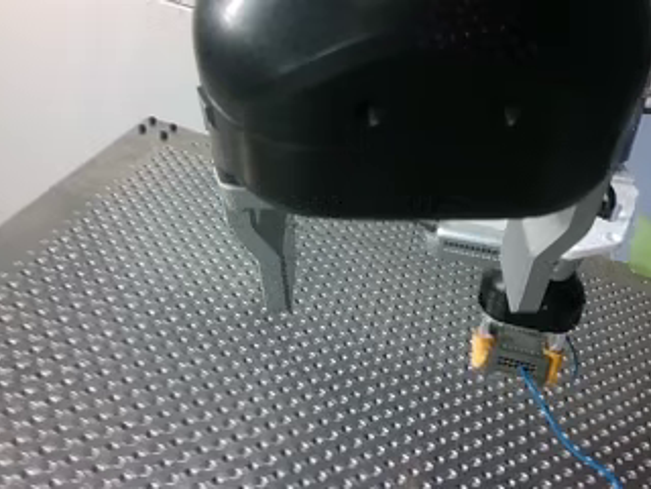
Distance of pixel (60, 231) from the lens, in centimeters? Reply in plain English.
In this image, the depth of pixel (60, 231) is roughly 64.3 centimeters.
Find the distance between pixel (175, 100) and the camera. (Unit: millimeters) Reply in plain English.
The estimated depth of pixel (175, 100) from the camera is 1445 millimeters.
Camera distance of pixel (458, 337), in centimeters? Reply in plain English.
From where the picture was taken, pixel (458, 337) is about 63.2 centimeters away.
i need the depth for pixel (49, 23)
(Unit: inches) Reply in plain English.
The estimated depth of pixel (49, 23) from the camera is 55.4 inches.
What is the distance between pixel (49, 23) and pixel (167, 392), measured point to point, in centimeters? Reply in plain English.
Between pixel (49, 23) and pixel (167, 392), the distance is 118.6 centimeters.
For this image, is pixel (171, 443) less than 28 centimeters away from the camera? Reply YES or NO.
NO
